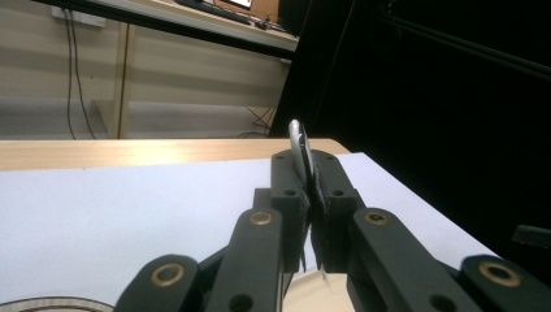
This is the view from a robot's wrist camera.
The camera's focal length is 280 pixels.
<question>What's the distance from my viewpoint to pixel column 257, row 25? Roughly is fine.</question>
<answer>160 cm.</answer>
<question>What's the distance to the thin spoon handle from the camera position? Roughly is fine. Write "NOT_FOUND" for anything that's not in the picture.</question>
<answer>10 cm.</answer>
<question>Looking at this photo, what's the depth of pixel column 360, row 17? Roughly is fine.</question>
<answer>131 cm.</answer>
